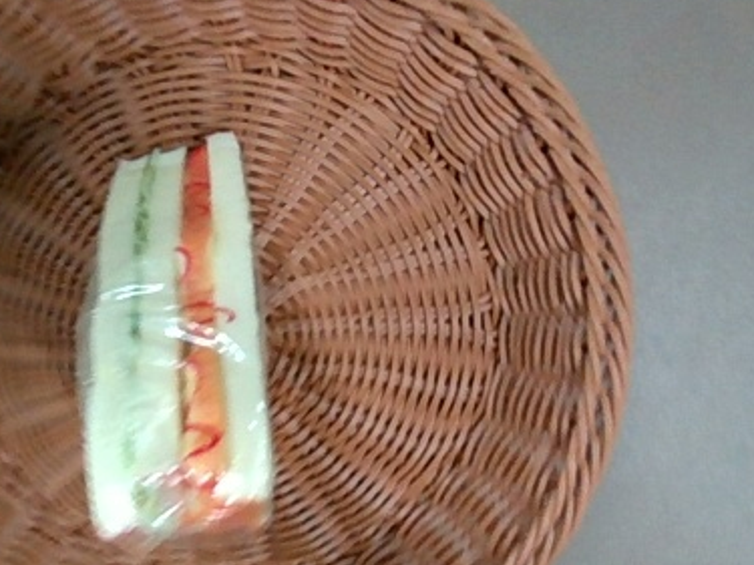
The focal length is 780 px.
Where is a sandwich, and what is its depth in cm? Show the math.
Location: (175, 344)
Edge pixels: (79, 346), (261, 333)
Apparent size = √((261 − 79)² + (346 − 333)²) = 182 px
Physical size ≈ 5.8 cm
Distance from the camera = focal length × physical size / apparent size = 780 × 5.8 / 182 = 24.9 cm
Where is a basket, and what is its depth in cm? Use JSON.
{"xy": [493, 183], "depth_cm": 28.5}
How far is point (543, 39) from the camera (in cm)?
29.7
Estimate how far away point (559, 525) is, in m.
0.28
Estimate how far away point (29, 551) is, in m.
0.32
